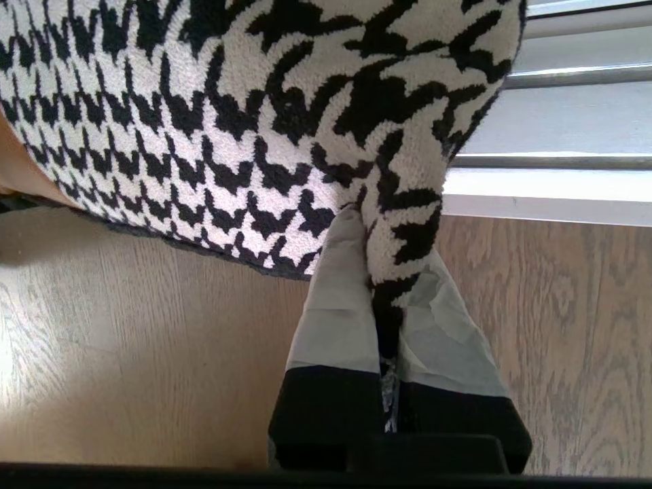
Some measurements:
Prompt: Tell me if the spot at column 630, row 444 is farther away than the spot at column 297, row 154.
1: Yes 2: No
Response: 1

Prompt: Distance of the spot at column 265, row 172 from the lens?
1: 641 millimetres 2: 136 millimetres 3: 295 millimetres 4: 1391 millimetres
Response: 2

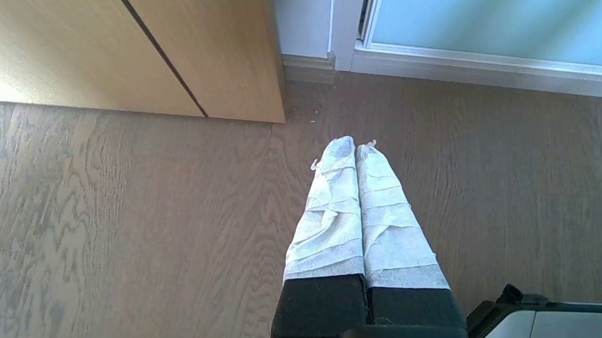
Prompt: Distance of the spot at column 289, row 12 from the lens?
1: 307 millimetres 2: 597 millimetres
Response: 2

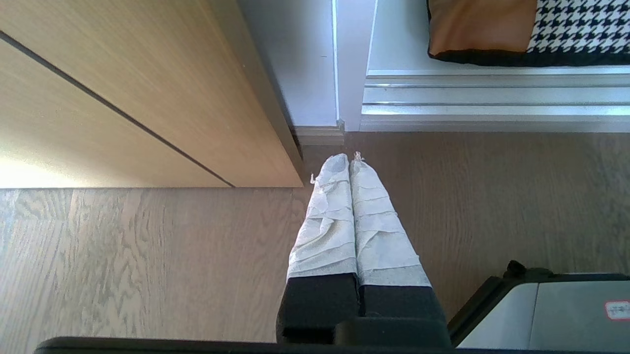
Prompt: Distance of the spot at column 283, row 50 from the lens?
1: 221 millimetres 2: 846 millimetres 3: 432 millimetres
Response: 3

